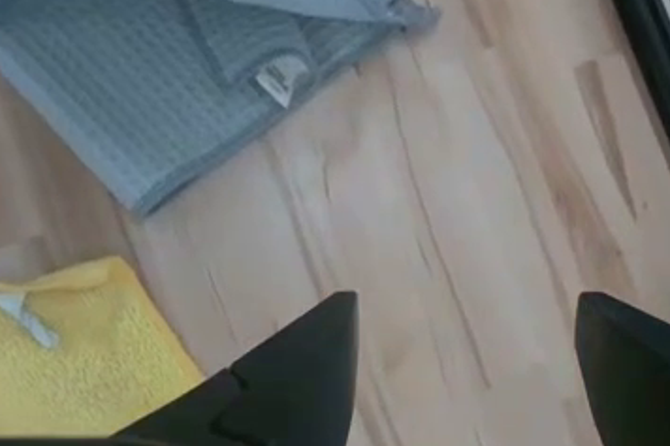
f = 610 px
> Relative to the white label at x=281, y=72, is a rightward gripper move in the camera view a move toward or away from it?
Away from.
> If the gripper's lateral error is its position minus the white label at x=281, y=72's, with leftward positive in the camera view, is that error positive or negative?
Negative.
